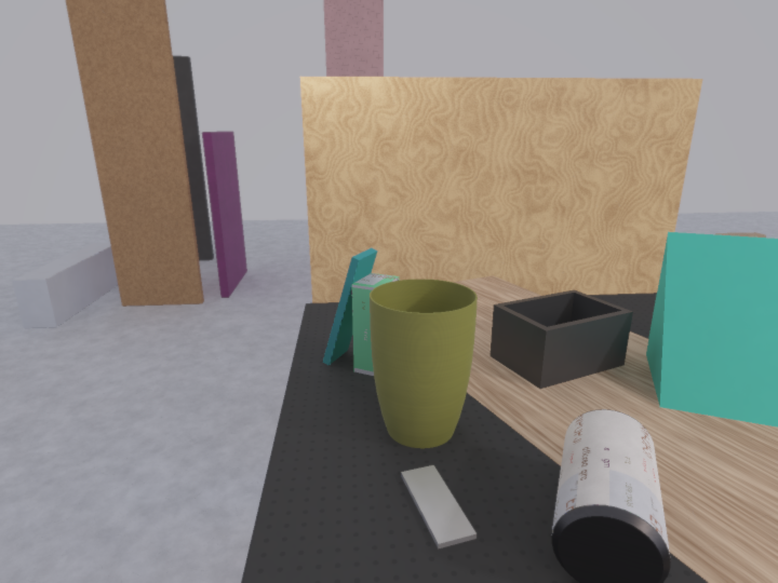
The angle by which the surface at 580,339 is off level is 90°.
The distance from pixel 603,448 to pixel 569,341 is 21.9 cm.
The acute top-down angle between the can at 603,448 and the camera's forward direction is 23°.
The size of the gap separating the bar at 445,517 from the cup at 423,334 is 2.7 cm.
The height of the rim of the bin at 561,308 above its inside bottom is 6.3 cm.
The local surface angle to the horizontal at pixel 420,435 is 75°.
